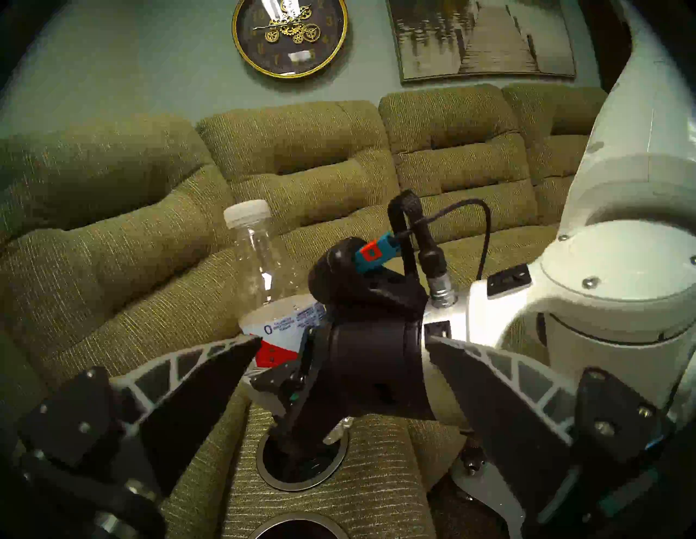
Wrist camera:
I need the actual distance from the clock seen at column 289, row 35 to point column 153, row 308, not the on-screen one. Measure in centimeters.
approx 141.8 cm
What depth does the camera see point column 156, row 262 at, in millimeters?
The depth is 567 mm.
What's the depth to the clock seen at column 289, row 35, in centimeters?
Close to 116.3 cm.
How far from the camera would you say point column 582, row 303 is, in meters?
Estimated at 0.079 m.
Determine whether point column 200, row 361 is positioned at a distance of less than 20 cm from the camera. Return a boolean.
true
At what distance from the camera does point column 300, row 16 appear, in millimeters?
Close to 1125 mm.
